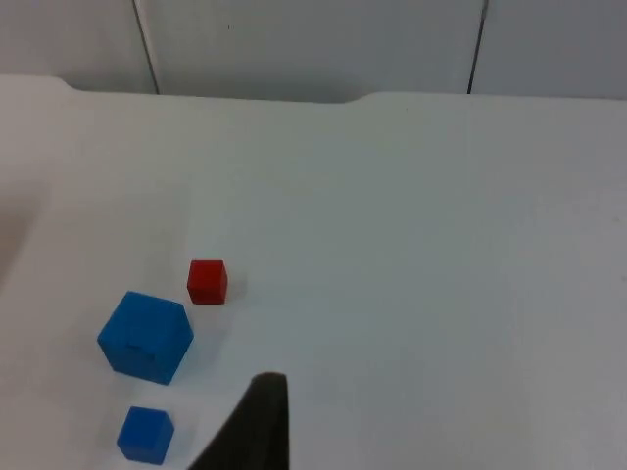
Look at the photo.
Which side of the frame should the arm head for if it wants to touch the small red block near (208, 279): right or left?
left
Suppose the small blue block near (144, 438) gets flicked horizontally so it crosses the whole picture before leaving. Does it go right or left?
right
